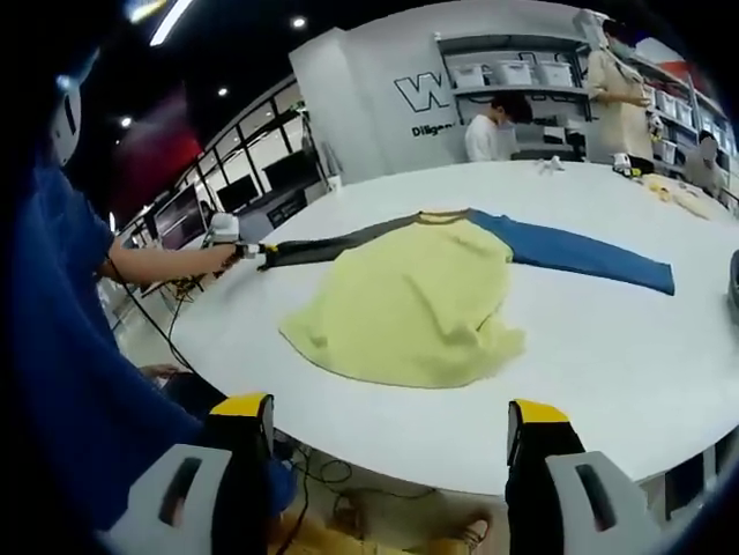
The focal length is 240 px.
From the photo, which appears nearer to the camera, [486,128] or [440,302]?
[440,302]

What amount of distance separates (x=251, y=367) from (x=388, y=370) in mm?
223

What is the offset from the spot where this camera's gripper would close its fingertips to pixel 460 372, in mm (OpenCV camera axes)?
(66, 27, 95)

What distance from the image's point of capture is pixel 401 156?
2584 millimetres

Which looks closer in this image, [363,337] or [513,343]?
[513,343]

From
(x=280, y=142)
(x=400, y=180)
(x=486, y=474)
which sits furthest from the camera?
(x=280, y=142)

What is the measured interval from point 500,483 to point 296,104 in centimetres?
423.8

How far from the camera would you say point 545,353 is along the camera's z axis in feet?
0.687

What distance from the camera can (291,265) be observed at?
58.6 cm

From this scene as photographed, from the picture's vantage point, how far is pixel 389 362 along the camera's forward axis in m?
0.265

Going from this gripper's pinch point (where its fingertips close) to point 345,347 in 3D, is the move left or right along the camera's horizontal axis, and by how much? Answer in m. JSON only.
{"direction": "left", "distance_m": 0.056}

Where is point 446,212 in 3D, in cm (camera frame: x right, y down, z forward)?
(15.2, -18.2, 54.5)

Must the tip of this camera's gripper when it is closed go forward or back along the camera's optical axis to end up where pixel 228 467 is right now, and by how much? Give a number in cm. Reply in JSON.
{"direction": "back", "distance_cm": 8.0}

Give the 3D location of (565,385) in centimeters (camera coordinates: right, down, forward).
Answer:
(17.6, 9.3, 17.3)

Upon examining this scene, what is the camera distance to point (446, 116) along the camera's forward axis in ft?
7.000

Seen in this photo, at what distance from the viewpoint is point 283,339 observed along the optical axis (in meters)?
0.359

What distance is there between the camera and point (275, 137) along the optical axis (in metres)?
3.213

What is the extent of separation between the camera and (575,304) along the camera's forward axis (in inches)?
9.38

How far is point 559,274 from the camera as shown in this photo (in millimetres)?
288

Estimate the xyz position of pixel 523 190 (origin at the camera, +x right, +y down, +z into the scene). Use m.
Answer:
(0.404, -0.283, 0.573)

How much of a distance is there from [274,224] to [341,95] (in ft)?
5.415

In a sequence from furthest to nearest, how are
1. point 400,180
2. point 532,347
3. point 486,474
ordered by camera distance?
point 400,180 > point 532,347 > point 486,474

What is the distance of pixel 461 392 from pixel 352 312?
0.194m

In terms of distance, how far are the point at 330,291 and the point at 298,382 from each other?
0.171 m

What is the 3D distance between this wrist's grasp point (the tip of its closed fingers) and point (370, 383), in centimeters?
13.7

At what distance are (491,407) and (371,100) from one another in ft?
9.953
